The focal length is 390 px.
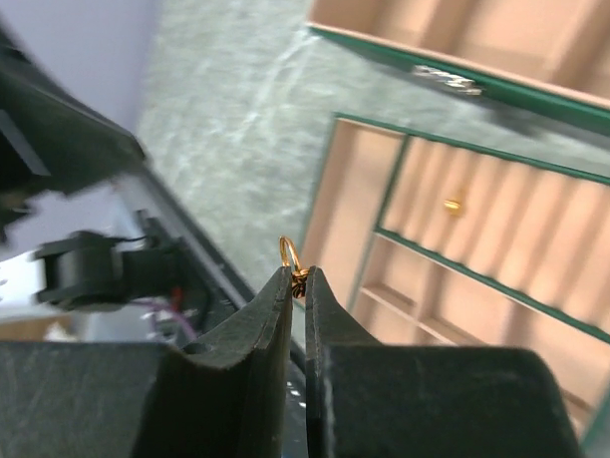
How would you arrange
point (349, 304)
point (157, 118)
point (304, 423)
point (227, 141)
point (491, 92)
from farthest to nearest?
point (157, 118) > point (227, 141) > point (349, 304) > point (491, 92) > point (304, 423)

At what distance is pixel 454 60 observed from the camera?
0.592 ft

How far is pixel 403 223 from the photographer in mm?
251

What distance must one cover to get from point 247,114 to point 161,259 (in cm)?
21.8

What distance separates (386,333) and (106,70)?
60.3 centimetres

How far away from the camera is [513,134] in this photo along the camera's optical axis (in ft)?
0.718

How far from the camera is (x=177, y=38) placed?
1.793 feet

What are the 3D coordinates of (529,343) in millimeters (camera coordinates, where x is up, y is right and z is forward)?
(-62, 121, 206)

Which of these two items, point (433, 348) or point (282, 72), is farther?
point (282, 72)

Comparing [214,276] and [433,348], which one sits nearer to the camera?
[433,348]

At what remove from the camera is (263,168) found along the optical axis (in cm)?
39.4

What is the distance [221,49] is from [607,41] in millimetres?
386

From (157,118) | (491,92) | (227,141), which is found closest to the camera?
(491,92)

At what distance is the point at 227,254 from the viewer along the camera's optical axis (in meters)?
0.442

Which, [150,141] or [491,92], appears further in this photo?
[150,141]

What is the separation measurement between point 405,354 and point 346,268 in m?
0.273

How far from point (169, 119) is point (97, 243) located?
0.214 m

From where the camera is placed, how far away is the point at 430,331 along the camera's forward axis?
0.236 meters

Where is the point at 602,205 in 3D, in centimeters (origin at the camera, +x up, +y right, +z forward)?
(1.1, 13.5, 17.3)

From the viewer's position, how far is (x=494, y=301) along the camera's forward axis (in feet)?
0.724

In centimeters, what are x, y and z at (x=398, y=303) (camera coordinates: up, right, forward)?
(-5.0, 6.2, 26.0)

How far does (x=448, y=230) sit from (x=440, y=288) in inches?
1.60

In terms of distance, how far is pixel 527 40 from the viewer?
20.8 cm
